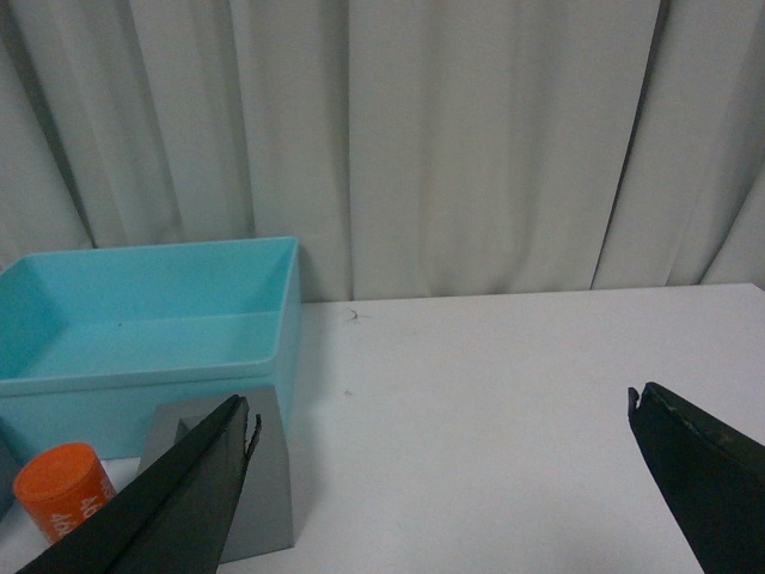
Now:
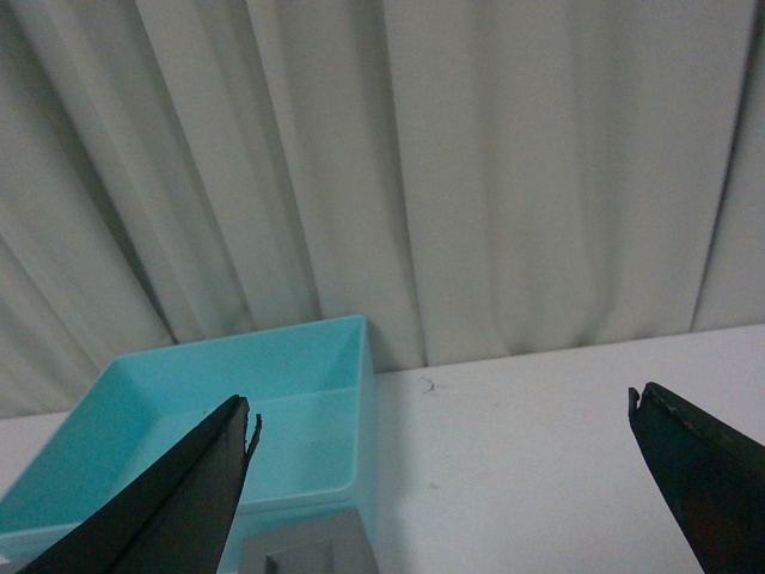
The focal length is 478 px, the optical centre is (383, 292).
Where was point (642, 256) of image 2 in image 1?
[556, 209]
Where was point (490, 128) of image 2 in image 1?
[435, 63]
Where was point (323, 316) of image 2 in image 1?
[256, 234]
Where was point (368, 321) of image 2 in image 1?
[300, 244]
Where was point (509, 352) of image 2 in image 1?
[431, 292]
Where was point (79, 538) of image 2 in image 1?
on the gripper
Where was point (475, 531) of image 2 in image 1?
[383, 430]
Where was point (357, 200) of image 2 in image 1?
[303, 116]
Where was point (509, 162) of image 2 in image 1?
[449, 100]
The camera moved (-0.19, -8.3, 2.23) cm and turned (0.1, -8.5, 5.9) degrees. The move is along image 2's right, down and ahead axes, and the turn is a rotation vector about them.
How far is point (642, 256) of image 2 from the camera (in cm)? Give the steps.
Same point in image 1: (556, 209)
Lens distortion: small
With the camera's turn undone = (556, 209) rotated by (-0.1, 8.5, -5.9) degrees = (631, 182)
Disparity in y = 182 - 256 = -74 px
Pixels from centre = 182 - 292 = -110 px
Depth = (focal length * move down - pixels from centre * move ahead) / disparity = (478 * (-8.3) - (-110) * 2.23) / (-74) = (-3967.4 - (-245.3)) / (-74) = -3722.1 / (-74) = 50.3 cm
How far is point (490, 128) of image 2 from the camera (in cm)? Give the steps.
Same point in image 1: (435, 63)
Lens distortion: small
With the camera's turn undone = (435, 63) rotated by (-0.1, 8.5, -5.9) degrees = (484, 51)
Disparity in y = 51 - 128 = -77 px
Pixels from centre = 51 - 292 = -241 px
Depth = (focal length * move down - pixels from centre * move ahead) / disparity = (478 * (-8.3) - (-241) * 2.23) / (-77) = (-3967.4 - (-537.43)) / (-77) = -3429.97 / (-77) = 44.5 cm
